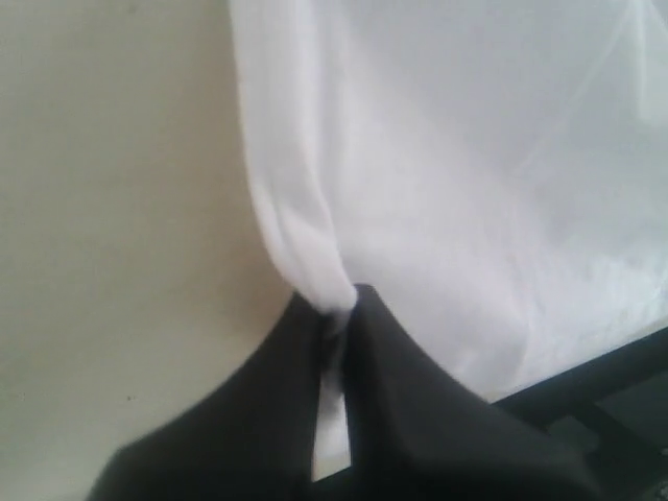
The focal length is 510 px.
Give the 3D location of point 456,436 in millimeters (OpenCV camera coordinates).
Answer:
(16, 28, 68)

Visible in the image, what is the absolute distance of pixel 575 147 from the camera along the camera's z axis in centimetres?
17.6

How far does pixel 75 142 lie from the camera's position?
10.7cm

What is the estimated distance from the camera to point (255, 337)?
0.146 meters

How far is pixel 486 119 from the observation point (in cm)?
15.5

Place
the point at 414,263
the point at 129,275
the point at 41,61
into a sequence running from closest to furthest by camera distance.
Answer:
the point at 41,61
the point at 129,275
the point at 414,263

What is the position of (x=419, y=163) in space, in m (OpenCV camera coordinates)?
(0.025, -0.019, 0.149)

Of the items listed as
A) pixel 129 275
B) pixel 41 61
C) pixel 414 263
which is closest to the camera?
pixel 41 61

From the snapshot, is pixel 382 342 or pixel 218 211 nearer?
pixel 382 342

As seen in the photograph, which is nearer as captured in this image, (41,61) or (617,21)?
(41,61)

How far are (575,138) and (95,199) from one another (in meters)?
0.149

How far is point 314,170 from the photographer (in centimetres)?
13.2

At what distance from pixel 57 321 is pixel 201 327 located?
3.4cm

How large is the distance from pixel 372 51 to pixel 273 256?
0.058 m

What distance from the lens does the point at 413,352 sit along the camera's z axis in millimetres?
97

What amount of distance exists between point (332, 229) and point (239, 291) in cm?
3.0

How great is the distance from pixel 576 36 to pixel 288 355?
0.421ft

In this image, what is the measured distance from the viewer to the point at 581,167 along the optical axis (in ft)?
0.594

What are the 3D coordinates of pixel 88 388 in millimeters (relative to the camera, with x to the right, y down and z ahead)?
(-61, 40, 129)

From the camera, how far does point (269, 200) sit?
0.130 m

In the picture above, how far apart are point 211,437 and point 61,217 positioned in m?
0.067

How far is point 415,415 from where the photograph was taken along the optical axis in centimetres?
7.3

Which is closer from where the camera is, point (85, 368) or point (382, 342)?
point (382, 342)
